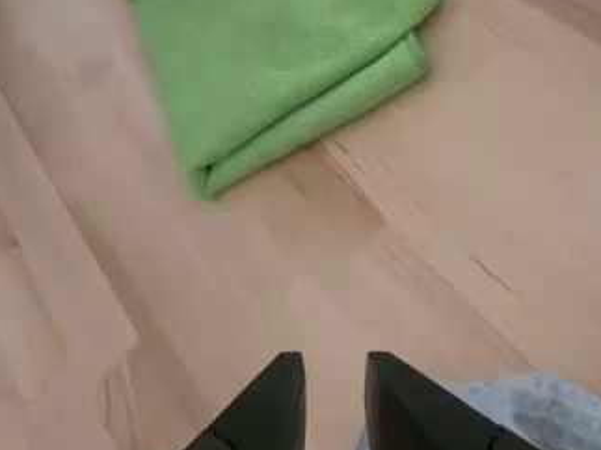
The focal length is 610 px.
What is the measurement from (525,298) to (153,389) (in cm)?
19.1

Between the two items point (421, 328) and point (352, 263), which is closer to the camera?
point (421, 328)

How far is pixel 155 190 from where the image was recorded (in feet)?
1.175

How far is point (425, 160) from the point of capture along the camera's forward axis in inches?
10.93

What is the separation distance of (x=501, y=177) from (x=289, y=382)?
19.4 centimetres

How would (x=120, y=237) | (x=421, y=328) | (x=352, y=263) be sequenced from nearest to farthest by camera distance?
(x=421, y=328) → (x=352, y=263) → (x=120, y=237)

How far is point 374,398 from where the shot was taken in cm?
9.5

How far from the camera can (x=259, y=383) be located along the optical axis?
0.089 meters

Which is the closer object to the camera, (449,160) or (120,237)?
(449,160)

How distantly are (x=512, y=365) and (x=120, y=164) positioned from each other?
26.3 cm

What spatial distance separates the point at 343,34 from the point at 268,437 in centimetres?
26.2

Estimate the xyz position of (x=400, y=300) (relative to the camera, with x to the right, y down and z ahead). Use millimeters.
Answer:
(43, 33, 261)

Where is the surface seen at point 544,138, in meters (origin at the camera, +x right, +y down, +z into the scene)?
(0.101, -0.035, 0.254)

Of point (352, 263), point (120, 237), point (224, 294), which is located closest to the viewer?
point (352, 263)

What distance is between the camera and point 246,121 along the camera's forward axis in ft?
1.023

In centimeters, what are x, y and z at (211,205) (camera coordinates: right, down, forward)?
(-4.9, -1.0, 33.3)

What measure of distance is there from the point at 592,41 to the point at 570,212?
0.246ft

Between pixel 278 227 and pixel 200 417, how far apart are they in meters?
0.102

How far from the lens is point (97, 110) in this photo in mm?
409

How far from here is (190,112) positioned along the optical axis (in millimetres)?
339

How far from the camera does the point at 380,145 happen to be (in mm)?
292

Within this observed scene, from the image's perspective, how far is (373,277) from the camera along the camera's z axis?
271 mm

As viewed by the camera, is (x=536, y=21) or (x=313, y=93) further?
(x=313, y=93)
